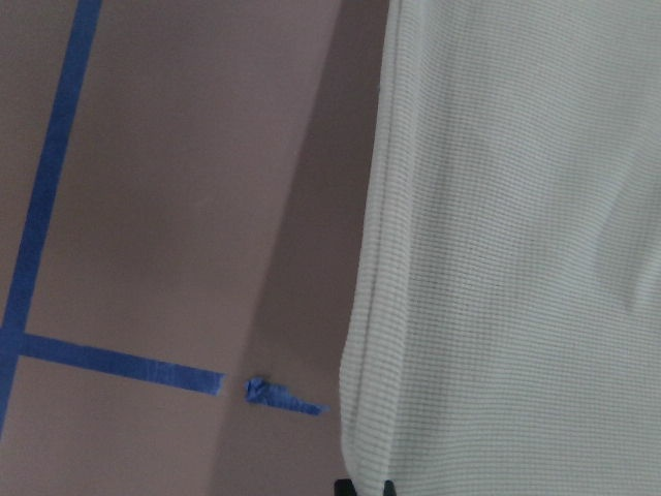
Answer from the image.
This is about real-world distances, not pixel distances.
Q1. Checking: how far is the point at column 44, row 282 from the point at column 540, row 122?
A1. ~23.1cm

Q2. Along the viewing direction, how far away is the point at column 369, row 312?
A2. ~16.0cm

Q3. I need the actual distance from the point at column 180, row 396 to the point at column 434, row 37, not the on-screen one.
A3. ~19.4cm

